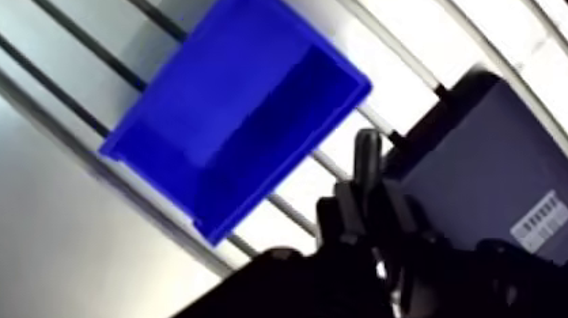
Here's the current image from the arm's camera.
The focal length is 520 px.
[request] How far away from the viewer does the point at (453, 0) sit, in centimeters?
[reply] 35.5 cm.
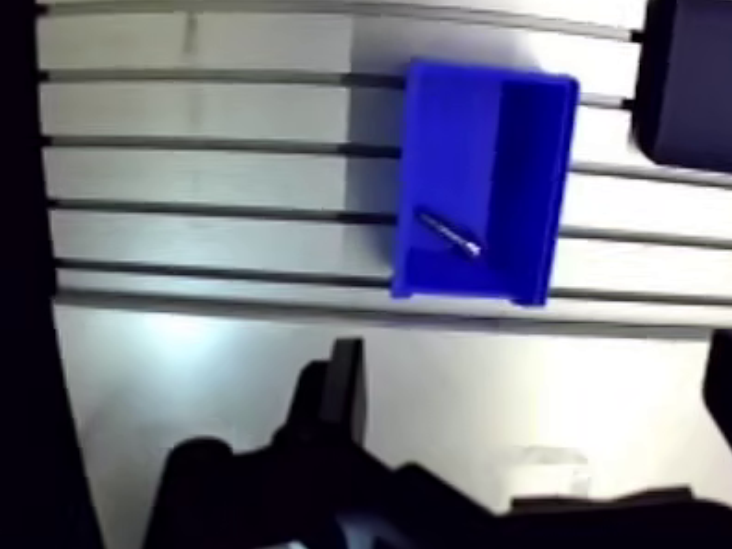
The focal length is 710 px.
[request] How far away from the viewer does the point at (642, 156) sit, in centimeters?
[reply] 48.4 cm.
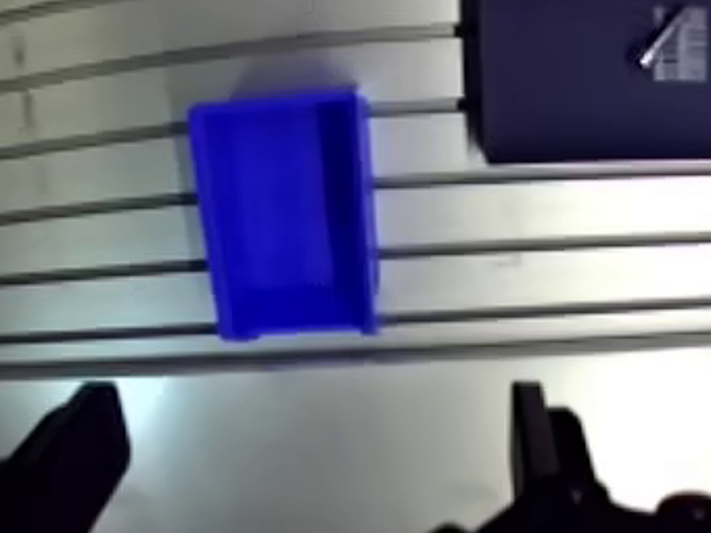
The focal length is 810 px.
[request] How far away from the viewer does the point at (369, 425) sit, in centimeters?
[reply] 59.5 cm.
